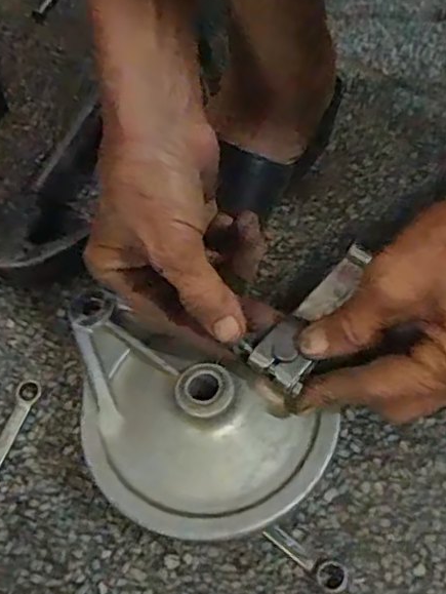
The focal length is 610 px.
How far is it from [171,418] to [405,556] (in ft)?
0.459

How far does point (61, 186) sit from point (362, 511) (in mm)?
294

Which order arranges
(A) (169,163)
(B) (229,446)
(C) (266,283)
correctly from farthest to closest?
(C) (266,283)
(B) (229,446)
(A) (169,163)

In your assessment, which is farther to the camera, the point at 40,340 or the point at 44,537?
the point at 40,340

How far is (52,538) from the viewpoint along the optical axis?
12.72 inches

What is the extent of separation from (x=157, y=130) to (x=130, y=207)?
0.117 ft

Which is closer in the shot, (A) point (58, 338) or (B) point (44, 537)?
(B) point (44, 537)

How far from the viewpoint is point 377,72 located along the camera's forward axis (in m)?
0.512

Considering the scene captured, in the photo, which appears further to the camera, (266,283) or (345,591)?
(266,283)

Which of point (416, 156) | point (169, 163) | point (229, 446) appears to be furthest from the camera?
point (416, 156)

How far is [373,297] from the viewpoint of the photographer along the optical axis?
258 millimetres

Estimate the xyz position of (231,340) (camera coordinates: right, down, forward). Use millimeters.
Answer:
(4, 21, 297)

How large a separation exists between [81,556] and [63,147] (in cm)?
28.2

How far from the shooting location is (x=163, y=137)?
0.269 meters

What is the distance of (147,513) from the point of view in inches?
11.29

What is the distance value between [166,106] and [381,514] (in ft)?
0.765

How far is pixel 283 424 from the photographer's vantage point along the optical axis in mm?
301

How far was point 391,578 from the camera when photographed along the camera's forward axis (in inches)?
11.90

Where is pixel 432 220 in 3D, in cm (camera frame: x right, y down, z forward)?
(8.4, -3.1, 24.5)

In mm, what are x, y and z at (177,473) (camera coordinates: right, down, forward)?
(-22, 86, 294)

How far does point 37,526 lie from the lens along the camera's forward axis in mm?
327

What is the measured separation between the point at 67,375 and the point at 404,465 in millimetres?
205

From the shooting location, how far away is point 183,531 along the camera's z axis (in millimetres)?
281
